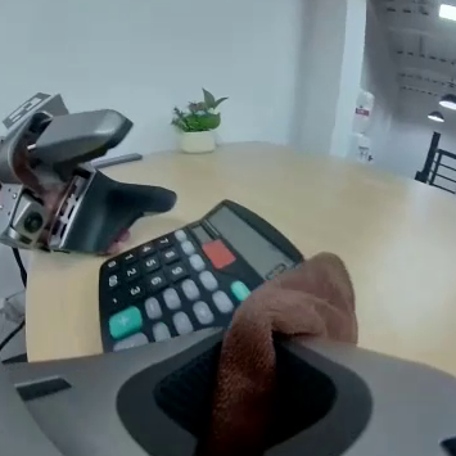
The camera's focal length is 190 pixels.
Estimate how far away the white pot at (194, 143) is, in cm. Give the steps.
Physical size: about 12.6 cm
Opposite edges: (180, 143), (215, 141)
Size in the image = sqrt((215 - 180)^2 + (143 - 141)^2) = 35 px
Distance = focal length * physical size / size in the image = 190 * 12.6 / 35 = 68.4 cm
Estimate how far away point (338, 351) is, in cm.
7.2
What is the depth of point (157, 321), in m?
0.12
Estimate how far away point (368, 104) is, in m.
1.61
